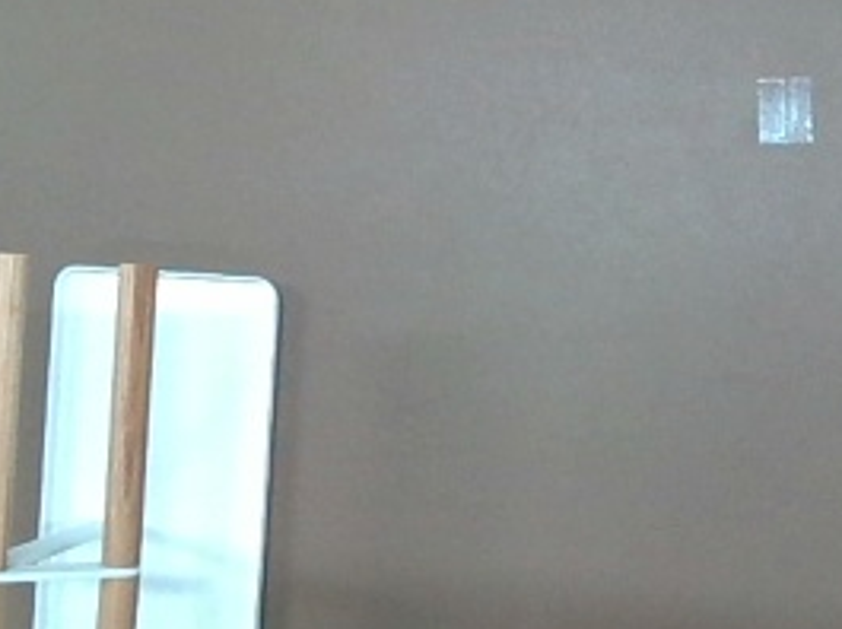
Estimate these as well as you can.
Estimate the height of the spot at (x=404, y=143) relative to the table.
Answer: 0.0 cm.
